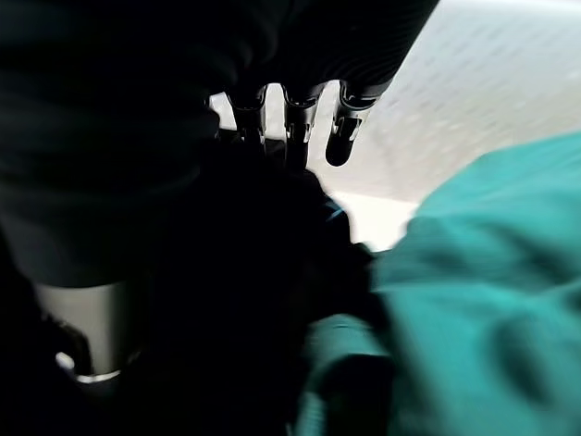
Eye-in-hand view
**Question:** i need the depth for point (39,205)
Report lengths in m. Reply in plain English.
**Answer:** I'd estimate 0.052 metres.

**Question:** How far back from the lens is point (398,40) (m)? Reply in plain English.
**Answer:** 0.072 metres.

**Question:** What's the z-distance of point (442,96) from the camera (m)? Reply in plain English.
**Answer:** Its depth is about 0.427 metres.

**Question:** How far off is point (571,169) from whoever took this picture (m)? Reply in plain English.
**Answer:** I'd say 0.097 metres.

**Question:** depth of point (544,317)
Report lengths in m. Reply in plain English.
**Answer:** About 0.066 metres.

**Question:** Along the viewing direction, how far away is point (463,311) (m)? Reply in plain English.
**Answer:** I'd say 0.075 metres.

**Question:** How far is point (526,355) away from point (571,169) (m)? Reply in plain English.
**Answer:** About 0.067 metres apart.

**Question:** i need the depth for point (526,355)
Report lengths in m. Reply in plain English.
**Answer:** I'd say 0.063 metres.

